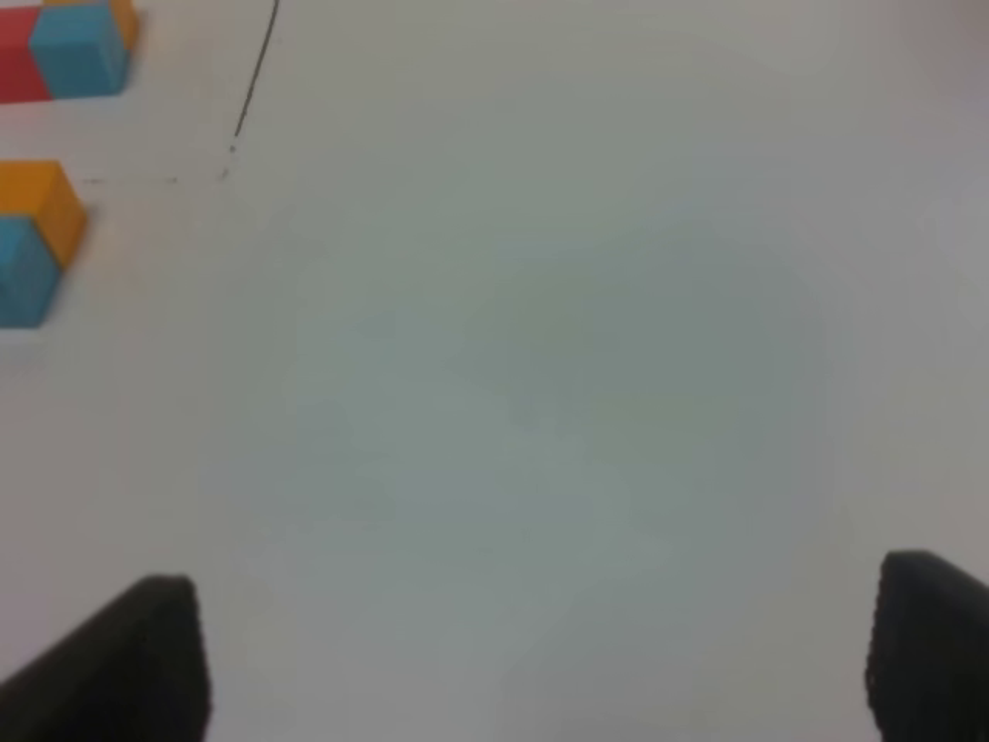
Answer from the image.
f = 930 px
Q1. How far do the fingertips need to slide left or right to match up with the orange block at column 39, row 209?
A1. 19.8 cm to the left

Q2. Would a 20 cm advance of the TCP along its approach vector fall short of the orange block at column 39, row 209?
A2. Yes

